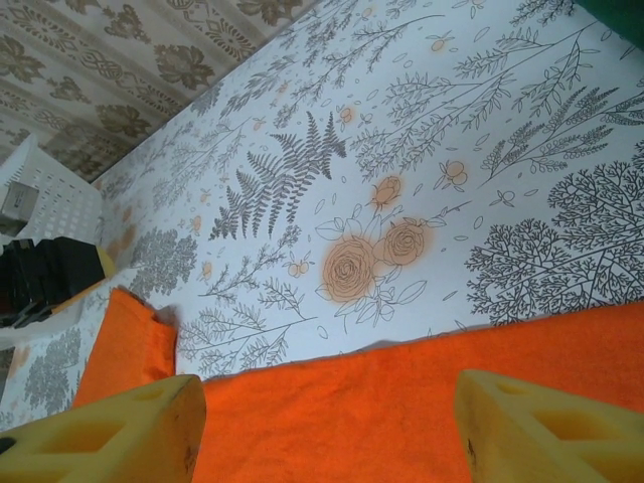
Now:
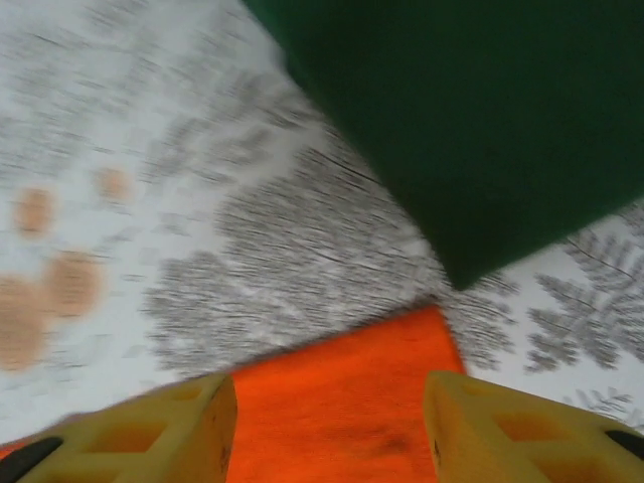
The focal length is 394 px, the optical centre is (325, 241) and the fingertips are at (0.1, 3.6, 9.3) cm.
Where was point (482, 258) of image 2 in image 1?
out of view
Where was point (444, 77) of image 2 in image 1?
out of view
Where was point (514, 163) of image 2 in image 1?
out of view
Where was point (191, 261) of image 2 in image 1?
[520, 226]
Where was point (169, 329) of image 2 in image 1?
[490, 280]
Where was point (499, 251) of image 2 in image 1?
out of view
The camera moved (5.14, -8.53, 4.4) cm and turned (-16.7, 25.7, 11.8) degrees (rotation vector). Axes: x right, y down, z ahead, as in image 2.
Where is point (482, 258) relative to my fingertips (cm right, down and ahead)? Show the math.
Same point in image 1: out of view, so can't triangulate
Estimated depth ~ 9.4 cm
Right of the camera = (x - centre x) * depth / focal length = (482 - 325) * 9.4 / 394 = 3.7 cm
Down from the camera = (y - centre y) * depth / focal length = (258 - 241) * 9.4 / 394 = 0.4 cm
Offset = (right, down, depth) - fingertips = (3.7, 0.4, 9.4) - (0.1, 3.6, 9.3) = (3.6, -3.2, 0.1) cm
Is that point where the fingertips would close? no
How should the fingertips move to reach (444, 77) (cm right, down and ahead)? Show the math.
Same point in image 1: out of view, so can't triangulate
Estimated depth ~ 8.4 cm
Right of the camera = (x - centre x) * depth / focal length = (444 - 325) * 8.4 / 394 = 2.5 cm
Down from the camera = (y - centre y) * depth / focal length = (77 - 241) * 8.4 / 394 = -3.5 cm
Offset = (right, down, depth) - fingertips = (2.5, -3.5, 8.4) - (0.1, 3.6, 9.3) = (2.4, -7.1, -0.9) cm
Is that point where the fingertips would close? no
